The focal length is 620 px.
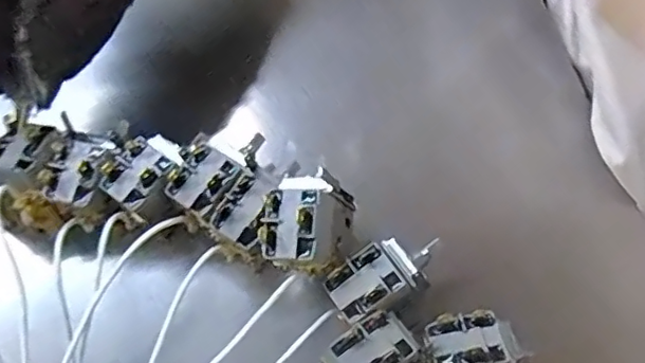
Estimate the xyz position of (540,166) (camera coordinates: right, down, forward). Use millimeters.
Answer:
(160, -11, 451)

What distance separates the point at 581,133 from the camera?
445mm

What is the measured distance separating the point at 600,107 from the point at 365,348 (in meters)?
0.182

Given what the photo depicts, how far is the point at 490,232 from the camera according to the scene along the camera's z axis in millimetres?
452

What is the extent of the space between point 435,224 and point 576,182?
10.6 centimetres

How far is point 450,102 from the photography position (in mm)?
454

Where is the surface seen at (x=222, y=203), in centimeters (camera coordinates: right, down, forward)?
(-4.3, 0.9, 26.9)

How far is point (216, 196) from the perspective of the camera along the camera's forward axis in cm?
27.1

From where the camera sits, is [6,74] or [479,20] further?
[479,20]

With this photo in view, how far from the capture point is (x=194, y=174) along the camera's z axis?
0.275 meters

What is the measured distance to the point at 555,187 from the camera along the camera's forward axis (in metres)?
0.448

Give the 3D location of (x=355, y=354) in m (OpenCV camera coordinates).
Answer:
(0.013, 0.067, 0.242)

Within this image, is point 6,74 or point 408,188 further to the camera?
point 408,188

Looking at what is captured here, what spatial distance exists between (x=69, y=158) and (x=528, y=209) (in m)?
0.316

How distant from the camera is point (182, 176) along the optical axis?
0.275 meters

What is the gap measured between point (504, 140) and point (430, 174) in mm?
60

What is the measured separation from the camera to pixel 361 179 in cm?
45.2

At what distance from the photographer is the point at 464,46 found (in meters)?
0.446

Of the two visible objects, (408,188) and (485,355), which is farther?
(408,188)

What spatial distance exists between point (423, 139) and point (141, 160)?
9.40 inches

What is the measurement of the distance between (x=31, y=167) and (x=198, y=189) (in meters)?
0.073
